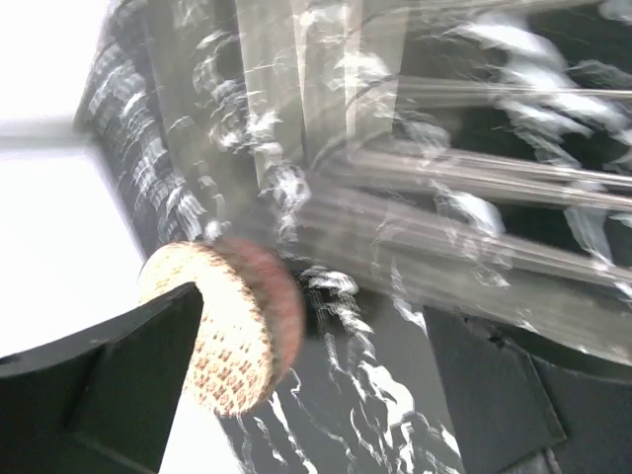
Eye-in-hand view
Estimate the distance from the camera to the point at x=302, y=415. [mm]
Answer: 312
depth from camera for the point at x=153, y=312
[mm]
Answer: 106
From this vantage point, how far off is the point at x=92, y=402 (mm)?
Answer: 76
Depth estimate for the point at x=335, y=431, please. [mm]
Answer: 292
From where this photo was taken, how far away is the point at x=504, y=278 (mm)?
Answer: 188
